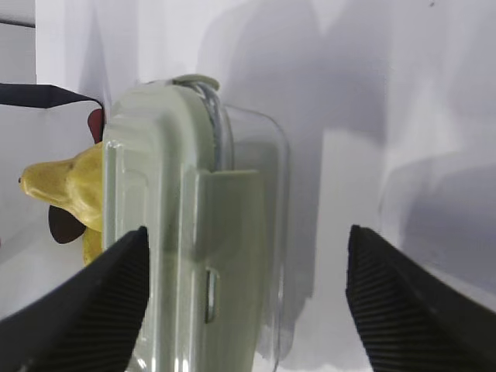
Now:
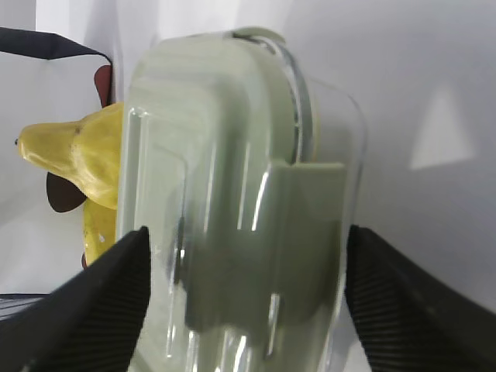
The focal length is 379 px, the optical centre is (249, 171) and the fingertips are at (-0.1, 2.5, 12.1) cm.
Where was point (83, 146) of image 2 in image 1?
[76, 179]
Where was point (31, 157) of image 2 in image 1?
[32, 192]
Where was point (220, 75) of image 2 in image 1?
[163, 112]
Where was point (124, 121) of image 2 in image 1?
[103, 153]
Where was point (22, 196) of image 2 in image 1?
[28, 231]
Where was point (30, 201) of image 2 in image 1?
[35, 235]
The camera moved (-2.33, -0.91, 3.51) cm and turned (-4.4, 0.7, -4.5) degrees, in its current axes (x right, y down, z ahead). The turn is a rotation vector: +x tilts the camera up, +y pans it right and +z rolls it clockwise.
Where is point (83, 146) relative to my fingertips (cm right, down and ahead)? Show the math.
Same point in image 1: (76, 179)
Lens distortion: small
Corrected for the turn = (76, 179) rotated by (4.4, -0.7, 4.5) degrees = (71, 136)
Disparity in x = 71 − 83 = -12 px
Pixels from centre = 71 − 249 = -178 px
Depth = (focal length × move right − pixels from centre × move ahead) / disparity = (379 × (-2.33) − (-178) × 3.51) / (-12) = (-883.07 − (-624.78)) / (-12) = -258.29 / (-12) = 21.5 cm
Right of the camera = (x − centre x) × depth / focal length = (83 − 249) × 21.5 / 379 = -9.4 cm
Down from the camera = (y − centre y) × depth / focal length = (146 − 171) × 21.5 / 379 = -1.4 cm
From the fingertips = (right, down, depth) − fingertips = (-9.4, -1.4, 21.5) − (-0.1, 2.5, 12.1) = (-9.3, -3.9, 9.4) cm
Would the fingertips close on that exact spot? no
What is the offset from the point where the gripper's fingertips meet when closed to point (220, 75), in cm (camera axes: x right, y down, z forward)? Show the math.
Same point in image 1: (163, 112)
Lens distortion: small
Corrected for the turn = (163, 112) rotated by (4.4, -0.7, 4.5) degrees = (163, 75)
Disparity in x = 163 − 220 = -57 px
Pixels from centre = 163 − 249 = -86 px
Depth = (focal length × move right − pixels from centre × move ahead) / disparity = (379 × (-2.33) − (-86) × 3.51) / (-57) = (-883.07 − (-301.86)) / (-57) = -581.21 / (-57) = 10.2 cm
Right of the camera = (x − centre x) × depth / focal length = (220 − 249) × 10.2 / 379 = -0.8 cm
Down from the camera = (y − centre y) × depth / focal length = (75 − 171) × 10.2 / 379 = -2.6 cm
From the fingertips = (right, down, depth) − fingertips = (-0.8, -2.6, 10.2) − (-0.1, 2.5, 12.1) = (-0.7, -5.1, -1.9) cm
Would the fingertips close on that exact spot? no
